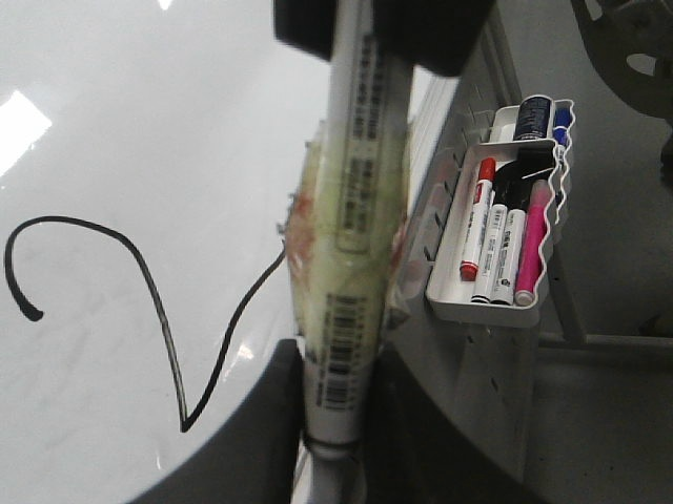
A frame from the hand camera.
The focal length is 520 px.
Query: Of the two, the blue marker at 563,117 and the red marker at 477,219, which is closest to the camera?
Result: red marker
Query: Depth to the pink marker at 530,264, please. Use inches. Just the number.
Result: 16.1
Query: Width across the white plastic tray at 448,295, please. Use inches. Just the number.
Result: 3.7
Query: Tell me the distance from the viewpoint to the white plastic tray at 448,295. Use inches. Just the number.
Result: 16.5
